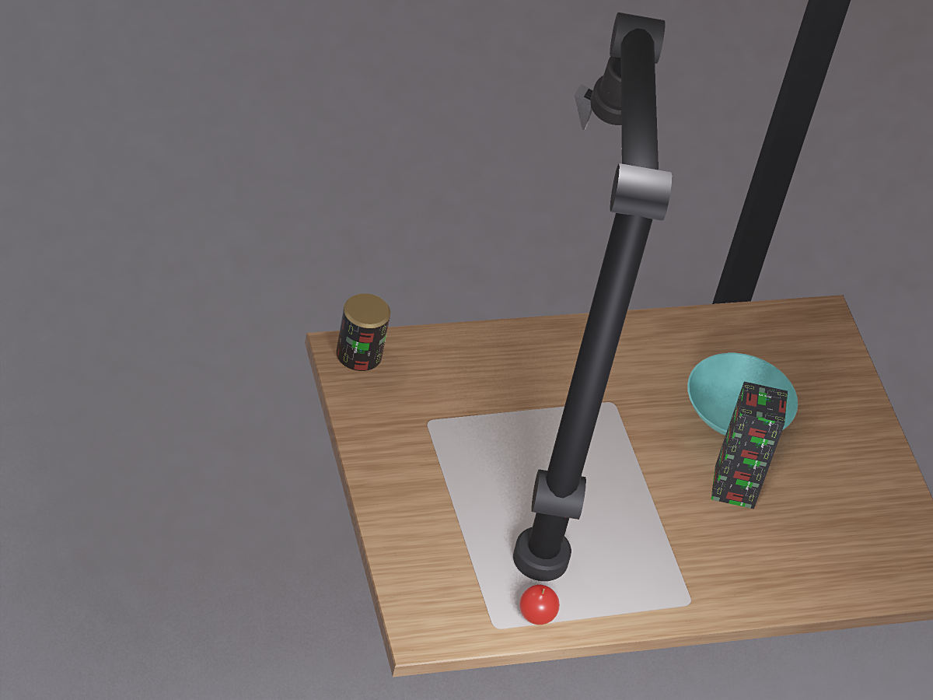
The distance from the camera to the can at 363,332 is 4.25 m.
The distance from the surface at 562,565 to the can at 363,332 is 0.50 m.
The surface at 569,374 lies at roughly 4.39 m from the camera.
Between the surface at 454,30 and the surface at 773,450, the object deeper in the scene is the surface at 454,30.
